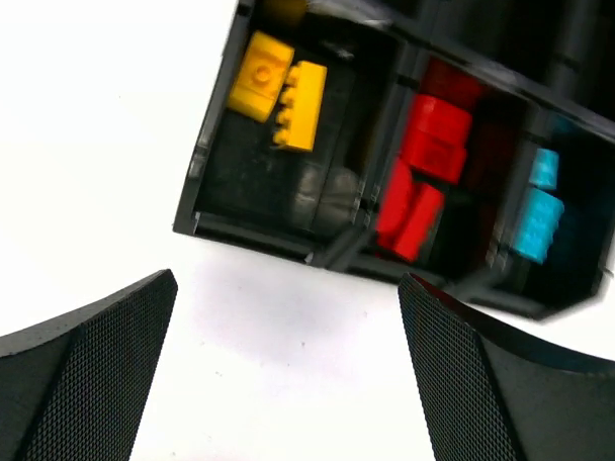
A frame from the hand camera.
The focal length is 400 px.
[request] Who's farther from the camera here, the spot at pixel 560,300 or the spot at pixel 117,126?
[reply] The spot at pixel 560,300 is more distant.
[request] how far is the spot at pixel 129,10 from the spot at pixel 579,91 in real life
Answer in mm.
[reply] approx 355mm
[request] What distance is the spot at pixel 274,425 from the camera at (mm)?
[reply] It's about 351mm away.
[request] Is the separation between the spot at pixel 129,10 and the camera under 130mm?
[reply] No
[request] At what distance from the camera does the spot at pixel 579,91 appear (mm)?
[reply] Close to 323mm.
[request] Find the distance between the spot at pixel 429,55 and the spot at pixel 117,126. Answer in mm.
[reply] The distance is about 228mm.
